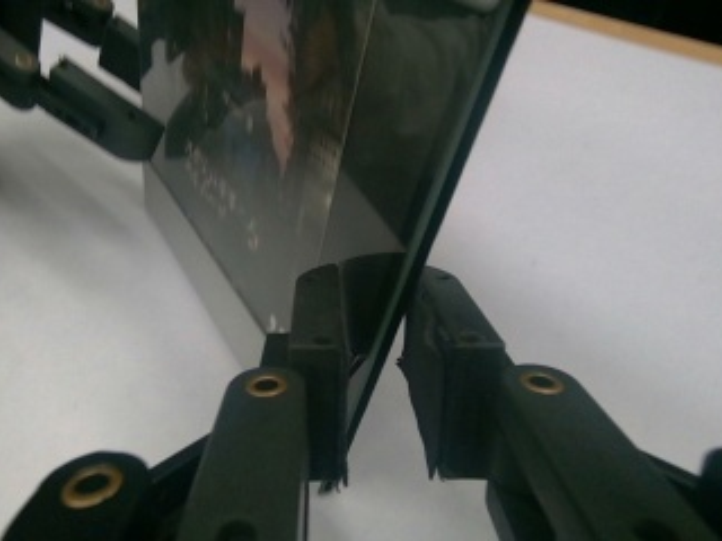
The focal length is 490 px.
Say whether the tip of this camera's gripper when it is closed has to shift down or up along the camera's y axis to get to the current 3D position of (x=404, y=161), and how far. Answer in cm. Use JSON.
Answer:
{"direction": "up", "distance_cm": 2.3}

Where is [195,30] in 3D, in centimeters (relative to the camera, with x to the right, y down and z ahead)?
(-4.9, -7.1, 14.0)

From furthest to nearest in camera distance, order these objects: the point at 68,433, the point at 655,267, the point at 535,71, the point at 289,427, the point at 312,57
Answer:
the point at 535,71, the point at 655,267, the point at 68,433, the point at 312,57, the point at 289,427

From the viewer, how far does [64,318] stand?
180 mm

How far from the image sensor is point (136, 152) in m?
0.176

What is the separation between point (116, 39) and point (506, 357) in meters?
0.206

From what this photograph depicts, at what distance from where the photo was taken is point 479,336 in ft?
0.253

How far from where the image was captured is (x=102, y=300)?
0.186 m

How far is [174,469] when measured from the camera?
62mm

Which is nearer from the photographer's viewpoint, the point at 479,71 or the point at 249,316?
the point at 479,71

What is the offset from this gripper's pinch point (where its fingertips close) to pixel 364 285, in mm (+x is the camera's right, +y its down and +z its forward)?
(-1, -4, -23)

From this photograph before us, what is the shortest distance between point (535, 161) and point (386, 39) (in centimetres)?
20.8

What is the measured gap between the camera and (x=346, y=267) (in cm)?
9.3

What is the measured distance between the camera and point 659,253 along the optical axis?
0.218 metres

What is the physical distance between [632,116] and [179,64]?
25.9 cm

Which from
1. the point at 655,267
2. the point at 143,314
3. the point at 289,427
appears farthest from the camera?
the point at 655,267

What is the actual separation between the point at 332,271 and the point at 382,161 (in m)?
0.025

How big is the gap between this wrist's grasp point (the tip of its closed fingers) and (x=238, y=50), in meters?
0.067

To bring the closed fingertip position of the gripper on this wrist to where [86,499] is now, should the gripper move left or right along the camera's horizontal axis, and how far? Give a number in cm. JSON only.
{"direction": "left", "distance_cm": 3.2}

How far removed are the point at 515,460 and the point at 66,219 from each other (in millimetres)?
221

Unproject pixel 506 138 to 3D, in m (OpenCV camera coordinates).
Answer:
(0.080, -0.073, 0.275)

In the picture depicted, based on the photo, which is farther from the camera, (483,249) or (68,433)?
(483,249)

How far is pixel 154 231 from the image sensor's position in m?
0.214

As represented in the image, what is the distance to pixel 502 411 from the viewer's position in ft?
0.240

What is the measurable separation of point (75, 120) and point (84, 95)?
1.1 cm

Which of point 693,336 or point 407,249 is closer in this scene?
point 407,249

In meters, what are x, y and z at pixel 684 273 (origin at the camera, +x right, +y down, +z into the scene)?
(0.134, 0.001, 0.210)
